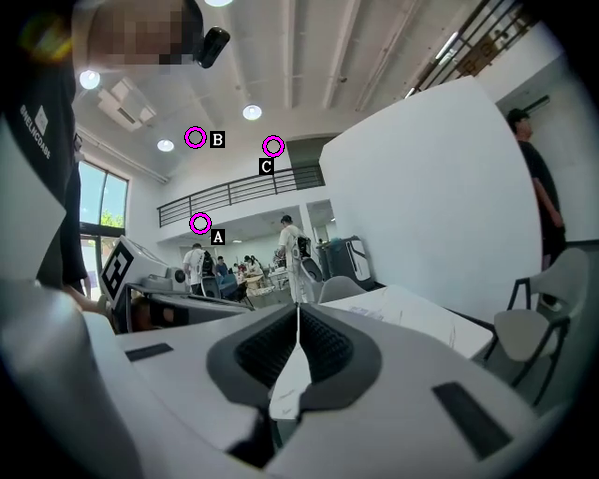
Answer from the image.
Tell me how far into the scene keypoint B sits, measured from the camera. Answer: 3.75 m
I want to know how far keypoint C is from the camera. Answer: 4.17 m
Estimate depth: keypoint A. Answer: 3.91 m
